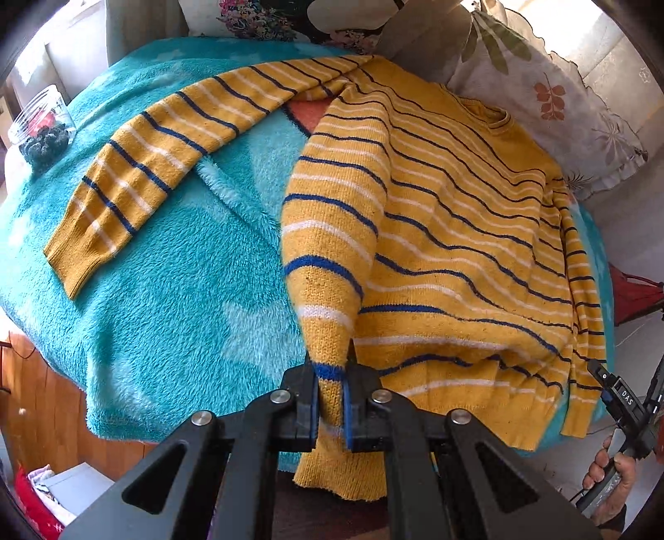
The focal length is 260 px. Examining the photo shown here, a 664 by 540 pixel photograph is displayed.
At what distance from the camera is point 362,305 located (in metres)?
0.153

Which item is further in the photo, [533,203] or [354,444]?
[533,203]

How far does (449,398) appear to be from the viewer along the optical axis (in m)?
0.142

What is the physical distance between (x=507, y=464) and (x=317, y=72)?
348mm

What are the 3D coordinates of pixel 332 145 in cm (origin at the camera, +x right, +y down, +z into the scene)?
(0.1, -9.9, 17.3)

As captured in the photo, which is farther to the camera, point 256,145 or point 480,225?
point 480,225

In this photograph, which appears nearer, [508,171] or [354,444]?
[354,444]

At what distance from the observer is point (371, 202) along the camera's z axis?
0.478ft

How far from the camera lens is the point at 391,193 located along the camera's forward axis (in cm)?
19.3

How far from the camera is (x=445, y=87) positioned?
31.3cm

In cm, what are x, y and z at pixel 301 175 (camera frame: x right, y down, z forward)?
(-1.8, -6.5, 15.0)

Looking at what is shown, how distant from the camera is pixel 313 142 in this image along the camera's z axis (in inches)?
7.02

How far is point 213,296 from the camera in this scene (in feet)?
0.489

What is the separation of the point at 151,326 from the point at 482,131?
1.491 ft

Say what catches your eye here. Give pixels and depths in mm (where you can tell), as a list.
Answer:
- yellow striped sweater (457, 233): 204 mm
- blanket (166, 316): 138 mm
- glass jar (42, 129)

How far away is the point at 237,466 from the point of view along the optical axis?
0.148 ft

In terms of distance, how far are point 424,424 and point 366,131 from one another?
0.199 metres

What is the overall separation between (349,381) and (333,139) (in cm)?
17.2
